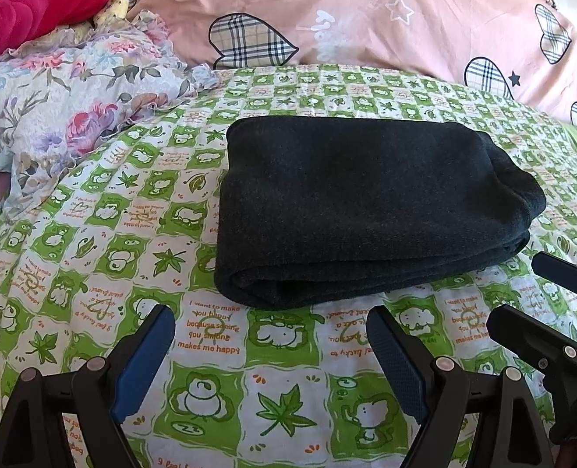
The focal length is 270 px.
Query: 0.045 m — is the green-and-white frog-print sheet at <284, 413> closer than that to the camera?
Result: Nope.
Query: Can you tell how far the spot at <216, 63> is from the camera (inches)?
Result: 18.5 in.
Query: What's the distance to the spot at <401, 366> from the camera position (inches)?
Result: 3.1 in.
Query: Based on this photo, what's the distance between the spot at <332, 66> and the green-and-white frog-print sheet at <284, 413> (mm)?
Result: 528 mm.
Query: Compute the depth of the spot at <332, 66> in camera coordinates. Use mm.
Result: 437 mm.
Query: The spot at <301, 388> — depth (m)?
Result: 0.115 m.
